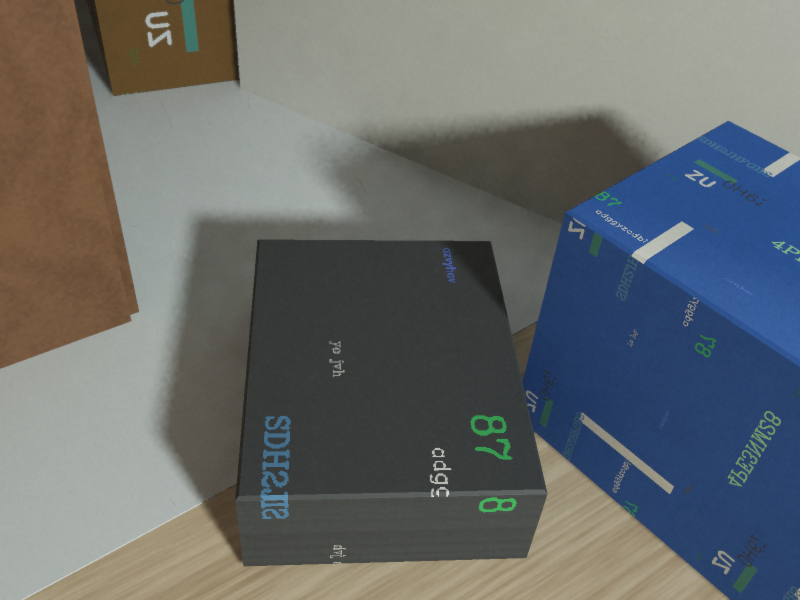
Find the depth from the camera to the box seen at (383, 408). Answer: 8.0 inches
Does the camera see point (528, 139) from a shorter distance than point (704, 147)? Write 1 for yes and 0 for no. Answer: 0
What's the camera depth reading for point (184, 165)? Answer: 12.7 inches
